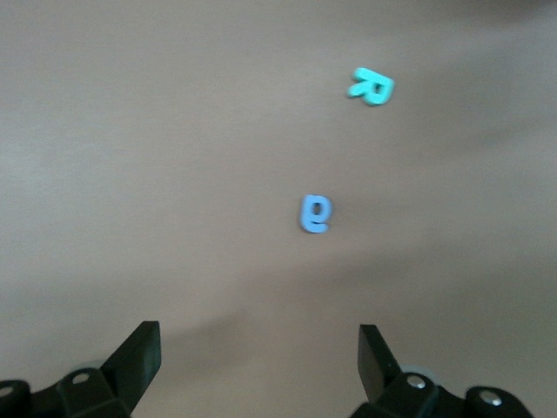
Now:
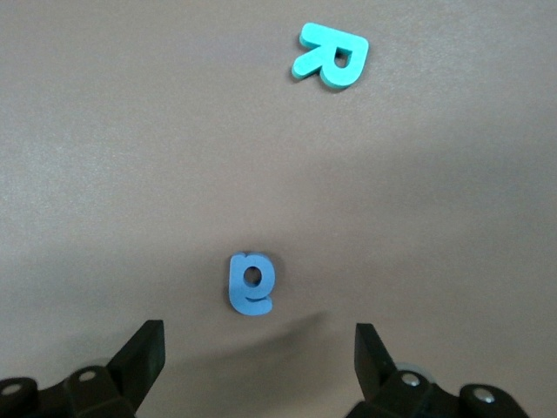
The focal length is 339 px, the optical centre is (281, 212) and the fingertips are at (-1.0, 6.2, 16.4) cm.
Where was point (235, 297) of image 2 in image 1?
[304, 220]
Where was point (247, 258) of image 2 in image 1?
[314, 197]
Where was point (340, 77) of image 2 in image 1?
[376, 99]
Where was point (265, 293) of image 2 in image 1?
[324, 219]
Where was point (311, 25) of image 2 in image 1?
[361, 68]
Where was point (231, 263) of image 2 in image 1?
[303, 199]
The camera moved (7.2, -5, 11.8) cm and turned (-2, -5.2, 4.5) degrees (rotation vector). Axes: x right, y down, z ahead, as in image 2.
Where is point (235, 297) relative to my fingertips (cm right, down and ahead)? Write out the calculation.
Match in image 1: (304, 220)
Lens distortion: small
With the camera's turn undone = (304, 220) rotated by (2, 5.2, -4.5) degrees = (335, 205)
Shift in x = 335 − 235 = 100 px
Pixels from centre = 335 − 281 = 54 px
Depth = (focal length × move right − pixels from centre × move ahead) / shift = (339 × 7.2 − 54 × 11.8) / 100 = (2440.8 − 637.2) / 100 = 1803.6 / 100 = 18.0 cm
Right of the camera = (x − centre x) × depth / focal length = (235 − 281) × 18.0 / 339 = -2.4 cm
Down from the camera = (y − centre y) × depth / focal length = (297 − 212) × 18.0 / 339 = 4.5 cm
From the fingertips = (right, down, depth) − fingertips = (-2.4, 4.5, 18.0) − (-1.0, 6.2, 16.4) = (-1.4, -1.7, 1.6) cm
Is that point where the fingertips would close? no
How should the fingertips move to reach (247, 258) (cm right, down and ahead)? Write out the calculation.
Match in image 1: (314, 197)
Lens distortion: small
With the camera's turn undone = (314, 197) rotated by (2, 5.2, -4.5) degrees = (344, 181)
Shift in x = 344 − 247 = 97 px
Pixels from centre = 344 − 281 = 63 px
Depth = (focal length × move right − pixels from centre × move ahead) / shift = (339 × 7.2 − 63 × 11.8) / 97 = (2440.8 − 743.4) / 97 = 1697.4 / 97 = 17.5 cm
Right of the camera = (x − centre x) × depth / focal length = (247 − 281) × 17.5 / 339 = -1.8 cm
Down from the camera = (y − centre y) × depth / focal length = (258 − 212) × 17.5 / 339 = 2.4 cm
From the fingertips = (right, down, depth) − fingertips = (-1.8, 2.4, 17.5) − (-1.0, 6.2, 16.4) = (-0.8, -3.8, 1.1) cm
Is that point where the fingertips would close? no
